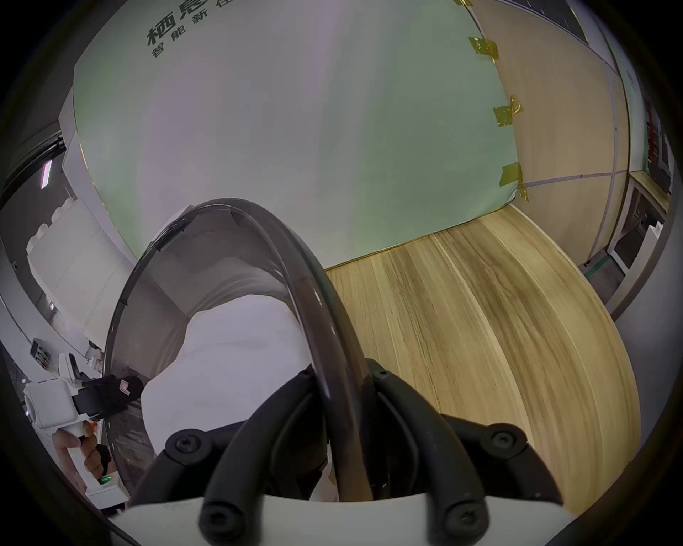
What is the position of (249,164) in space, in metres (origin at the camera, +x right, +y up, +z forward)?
(-0.186, 0.220, 0.344)

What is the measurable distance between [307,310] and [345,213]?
14.49 inches

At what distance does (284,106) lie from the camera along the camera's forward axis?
0.282 meters

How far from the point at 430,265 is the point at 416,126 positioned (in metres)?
0.293

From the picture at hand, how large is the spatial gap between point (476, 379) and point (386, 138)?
17.70 inches

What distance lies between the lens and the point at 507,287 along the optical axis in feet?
0.997

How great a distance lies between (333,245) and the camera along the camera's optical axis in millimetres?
473

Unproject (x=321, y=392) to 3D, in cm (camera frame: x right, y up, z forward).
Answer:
(-0.9, -5.1, 7.7)

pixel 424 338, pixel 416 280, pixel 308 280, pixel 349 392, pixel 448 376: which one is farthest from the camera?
pixel 416 280

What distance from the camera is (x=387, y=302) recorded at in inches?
15.50

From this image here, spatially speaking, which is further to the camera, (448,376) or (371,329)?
(371,329)

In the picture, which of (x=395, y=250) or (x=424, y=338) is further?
(x=395, y=250)

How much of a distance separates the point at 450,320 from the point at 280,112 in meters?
0.491

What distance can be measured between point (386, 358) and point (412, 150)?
0.400m

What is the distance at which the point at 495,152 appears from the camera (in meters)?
0.330

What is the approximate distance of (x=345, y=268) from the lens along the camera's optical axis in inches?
19.76

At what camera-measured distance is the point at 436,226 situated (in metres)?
0.455

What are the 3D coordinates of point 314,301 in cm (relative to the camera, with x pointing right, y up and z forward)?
(-1.2, -1.3, 9.1)

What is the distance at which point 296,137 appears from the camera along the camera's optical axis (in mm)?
322

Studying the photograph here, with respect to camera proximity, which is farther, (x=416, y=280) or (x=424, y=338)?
(x=416, y=280)

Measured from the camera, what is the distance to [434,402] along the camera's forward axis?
0.793ft

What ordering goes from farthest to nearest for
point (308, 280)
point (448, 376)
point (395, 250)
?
point (395, 250)
point (448, 376)
point (308, 280)

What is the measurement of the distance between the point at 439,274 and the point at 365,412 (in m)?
0.377
